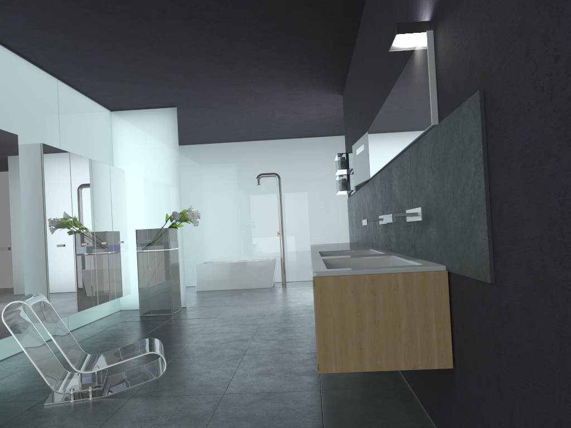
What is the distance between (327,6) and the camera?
547cm

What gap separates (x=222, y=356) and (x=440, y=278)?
10.8 ft

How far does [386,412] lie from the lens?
3.51 metres

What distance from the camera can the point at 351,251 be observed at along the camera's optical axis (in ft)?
17.5

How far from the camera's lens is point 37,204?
6.11 meters

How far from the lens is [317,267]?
3.07 metres

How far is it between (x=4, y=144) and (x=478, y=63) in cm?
504

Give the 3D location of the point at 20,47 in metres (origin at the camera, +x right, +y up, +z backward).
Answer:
(-3.29, 2.21, -6.15)

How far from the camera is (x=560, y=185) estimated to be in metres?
1.47

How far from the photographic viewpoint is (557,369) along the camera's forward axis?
154cm

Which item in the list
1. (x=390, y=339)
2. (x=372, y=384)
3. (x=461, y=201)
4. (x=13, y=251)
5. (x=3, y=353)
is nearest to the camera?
(x=461, y=201)

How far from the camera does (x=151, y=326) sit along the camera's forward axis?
24.4ft

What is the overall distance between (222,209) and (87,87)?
5720 millimetres

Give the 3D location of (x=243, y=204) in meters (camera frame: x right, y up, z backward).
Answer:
(-1.11, 0.53, -13.08)

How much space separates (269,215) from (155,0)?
8230 millimetres

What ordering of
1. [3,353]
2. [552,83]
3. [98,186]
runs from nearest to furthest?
[552,83] → [3,353] → [98,186]

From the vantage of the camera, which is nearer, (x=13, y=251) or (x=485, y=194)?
(x=485, y=194)

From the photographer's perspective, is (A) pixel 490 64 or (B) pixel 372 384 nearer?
(A) pixel 490 64

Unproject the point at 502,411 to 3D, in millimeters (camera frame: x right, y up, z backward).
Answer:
(889, -765, -2023)

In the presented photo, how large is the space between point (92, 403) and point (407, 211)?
9.64ft

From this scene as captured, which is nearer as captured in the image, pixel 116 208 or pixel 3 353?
pixel 3 353

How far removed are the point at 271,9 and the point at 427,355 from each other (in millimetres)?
4276

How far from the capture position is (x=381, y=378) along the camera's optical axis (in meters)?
4.30
